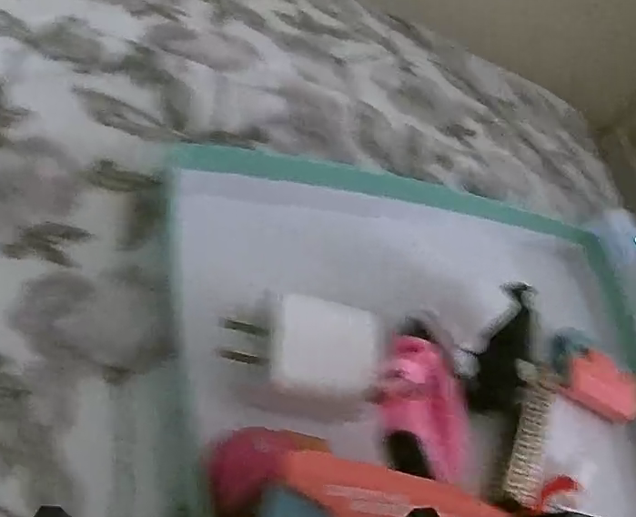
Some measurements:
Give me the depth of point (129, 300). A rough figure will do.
0.21 m

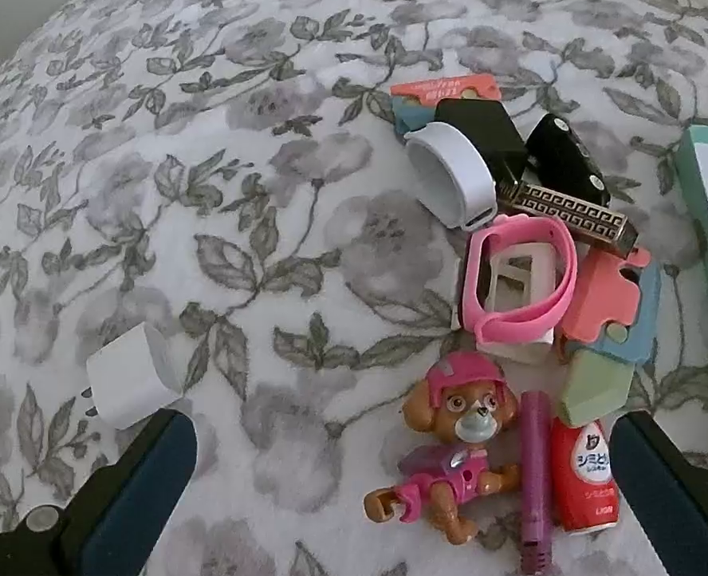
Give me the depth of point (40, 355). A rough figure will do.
0.28 m

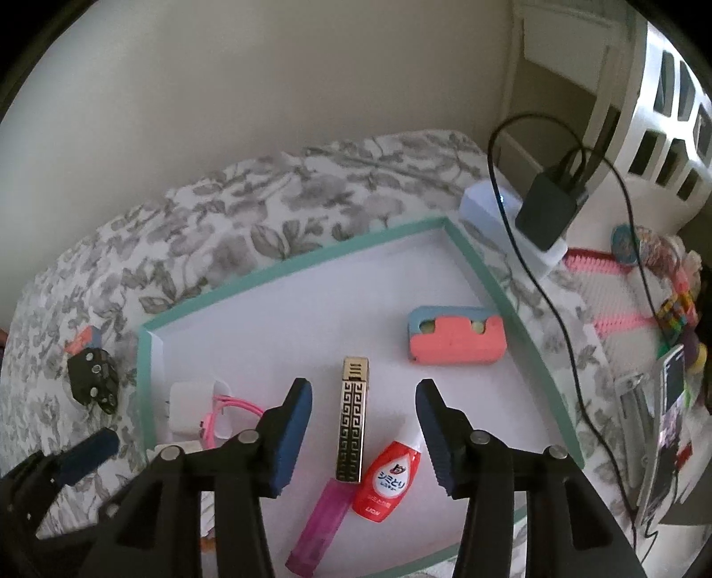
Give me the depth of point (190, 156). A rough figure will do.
0.34 m

